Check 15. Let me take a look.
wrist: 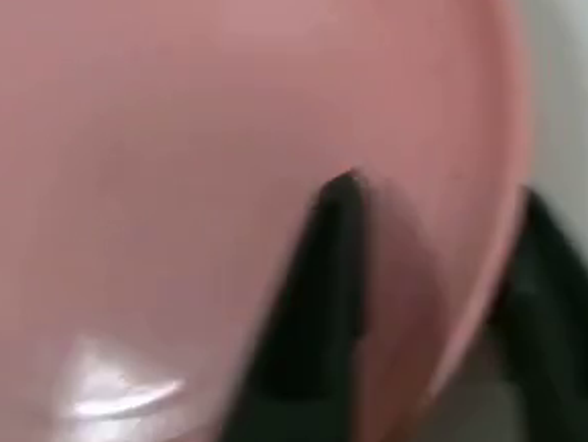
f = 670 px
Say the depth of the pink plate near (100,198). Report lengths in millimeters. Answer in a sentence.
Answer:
The pink plate near (100,198) is at a depth of 162 millimeters.
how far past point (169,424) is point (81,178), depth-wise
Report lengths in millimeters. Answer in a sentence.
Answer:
The front-to-back separation from point (169,424) back to point (81,178) is 24 millimeters.
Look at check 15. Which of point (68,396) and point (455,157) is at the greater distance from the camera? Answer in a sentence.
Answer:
Measured from the camera, the farther of point (68,396) and point (455,157) is point (68,396).
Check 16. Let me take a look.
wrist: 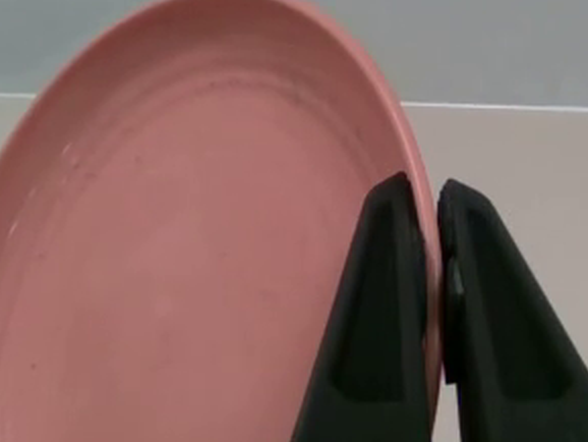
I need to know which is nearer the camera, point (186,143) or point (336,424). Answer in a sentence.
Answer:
Comparing how far point (186,143) and point (336,424) are from the camera, the nearer is point (336,424).
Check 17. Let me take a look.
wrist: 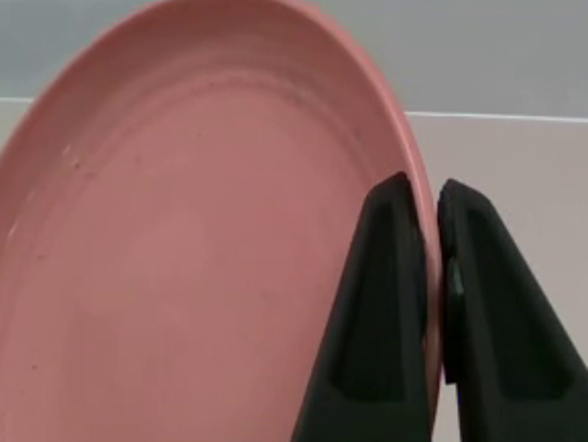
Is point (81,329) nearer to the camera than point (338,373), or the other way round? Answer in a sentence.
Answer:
Comparing point (338,373) and point (81,329), the smaller distance from the camera belongs to point (338,373).
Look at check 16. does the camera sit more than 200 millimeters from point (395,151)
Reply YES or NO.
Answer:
NO
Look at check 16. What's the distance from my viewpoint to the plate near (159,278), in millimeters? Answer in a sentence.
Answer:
From the lens, the plate near (159,278) is about 178 millimeters away.
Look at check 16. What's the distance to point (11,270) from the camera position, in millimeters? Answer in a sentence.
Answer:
From the look of it, point (11,270) is 205 millimeters from the camera.
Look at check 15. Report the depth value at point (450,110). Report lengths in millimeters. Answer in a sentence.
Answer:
The distance from the camera to point (450,110) is 130 millimeters.
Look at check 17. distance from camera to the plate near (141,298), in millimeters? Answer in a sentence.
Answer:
Seen from the camera, the plate near (141,298) lies at a depth of 180 millimeters.
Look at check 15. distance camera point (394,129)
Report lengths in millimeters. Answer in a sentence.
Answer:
Point (394,129) sits 138 millimeters from the camera.
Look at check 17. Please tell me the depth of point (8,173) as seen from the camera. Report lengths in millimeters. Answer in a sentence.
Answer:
Point (8,173) lies at roughly 200 millimeters from the camera.
